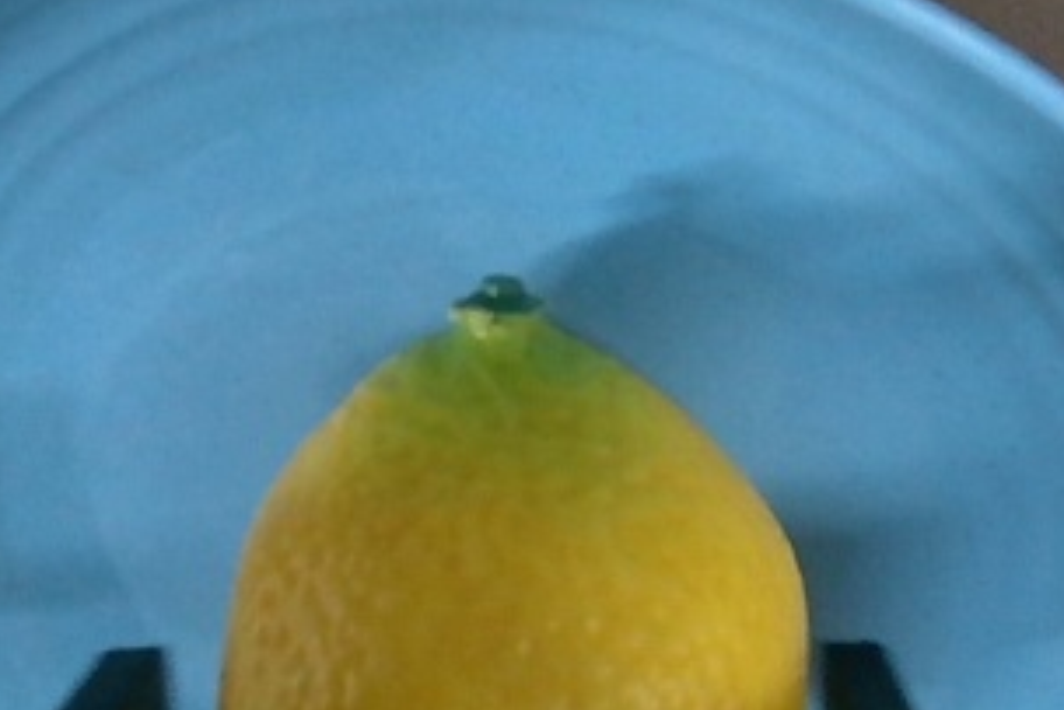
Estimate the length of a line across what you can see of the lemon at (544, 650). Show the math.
Actual span ≈ 5.5 cm
Edges: (225, 650), (810, 650)
Span in pixels = 810 − 225 = 585 px
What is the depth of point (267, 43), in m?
0.143
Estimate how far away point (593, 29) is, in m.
0.137
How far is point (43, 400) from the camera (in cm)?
16.9
